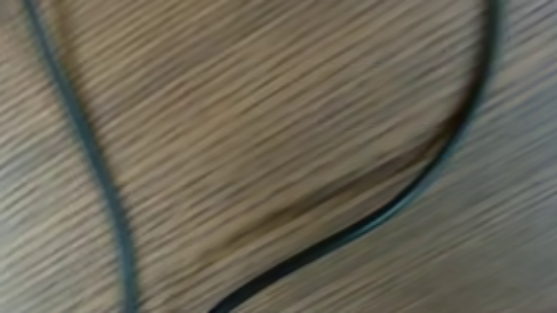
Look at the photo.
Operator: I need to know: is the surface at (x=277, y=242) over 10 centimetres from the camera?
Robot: Yes
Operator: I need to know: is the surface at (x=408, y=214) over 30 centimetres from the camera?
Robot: No
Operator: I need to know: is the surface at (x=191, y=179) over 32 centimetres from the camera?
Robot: No
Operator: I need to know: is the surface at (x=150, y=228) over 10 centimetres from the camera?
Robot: Yes
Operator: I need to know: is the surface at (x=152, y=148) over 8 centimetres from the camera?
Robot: Yes
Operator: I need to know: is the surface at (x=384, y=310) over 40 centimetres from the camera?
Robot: No
